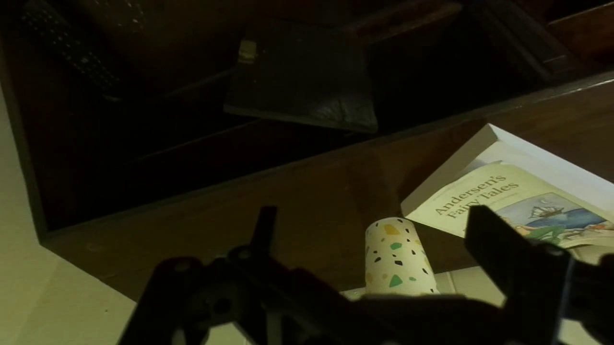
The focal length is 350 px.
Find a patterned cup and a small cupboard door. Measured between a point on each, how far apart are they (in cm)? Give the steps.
Patterned cup: at (400, 259), depth ≈ 35.8 cm
Small cupboard door: at (307, 81), depth ≈ 37.8 cm
Gap across the image ≈ 20.9 cm
Depth gap = 37.8 − 35.8 = 2.0 cm
Distance = √(gap across the image² + depth gap²) = √(20.9² + 2.0²) = 21.0 cm
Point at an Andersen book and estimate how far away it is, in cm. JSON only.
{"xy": [518, 182], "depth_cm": 31.7}
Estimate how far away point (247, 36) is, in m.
0.416
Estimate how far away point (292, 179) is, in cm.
36.0
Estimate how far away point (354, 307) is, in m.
0.083
